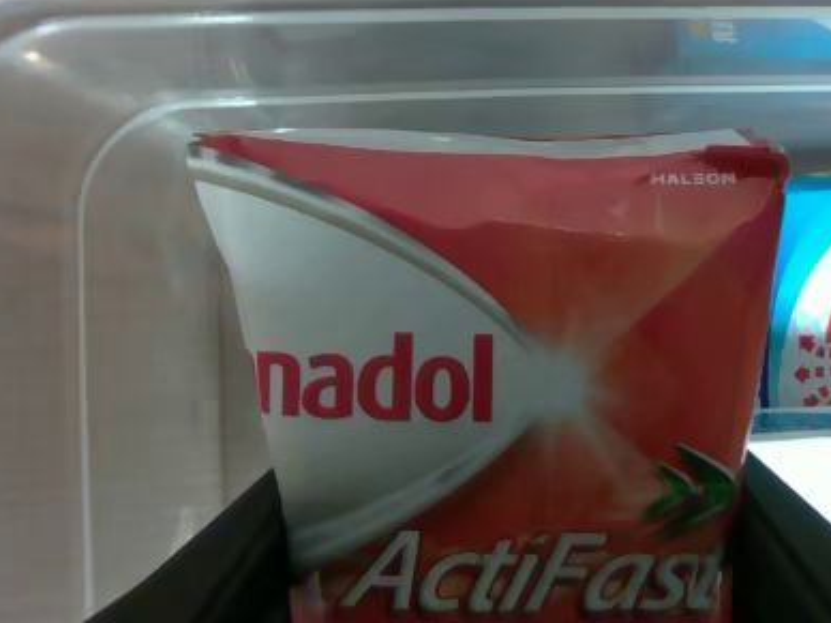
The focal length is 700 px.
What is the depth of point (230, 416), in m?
0.175
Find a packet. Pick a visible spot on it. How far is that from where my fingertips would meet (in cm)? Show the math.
Where the fingertips would meet: at (491, 484), depth ≈ 9.5 cm
Packet: at (504, 290), depth ≈ 7.1 cm
Ahead = object depth - fingertip depth = 7.1 - 9.5 = -2.4 cm
Right of the fingertips ≈ 0.2 cm
Down from the fingertips ≈ -2.8 cm
Total distance = √(ahead² + right² + down²) = √((-2.4)² + 0.2² + (-2.8)²) = 3.7 cm
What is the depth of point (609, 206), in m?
0.071
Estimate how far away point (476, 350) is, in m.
0.071
